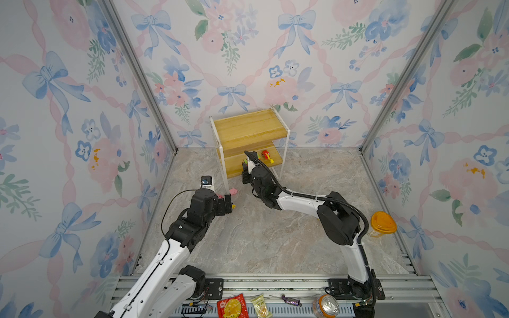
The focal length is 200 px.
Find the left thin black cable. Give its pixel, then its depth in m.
(180, 193), 0.615 m
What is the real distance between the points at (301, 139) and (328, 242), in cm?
62.0
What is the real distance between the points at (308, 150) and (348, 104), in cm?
33.4
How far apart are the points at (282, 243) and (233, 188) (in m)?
0.368
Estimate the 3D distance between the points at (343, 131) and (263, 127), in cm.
58.2
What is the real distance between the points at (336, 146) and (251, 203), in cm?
68.1
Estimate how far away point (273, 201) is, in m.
0.715
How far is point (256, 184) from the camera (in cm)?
73.5
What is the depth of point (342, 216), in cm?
57.1
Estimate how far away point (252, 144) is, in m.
0.788
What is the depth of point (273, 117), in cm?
91.3
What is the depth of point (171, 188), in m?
1.057
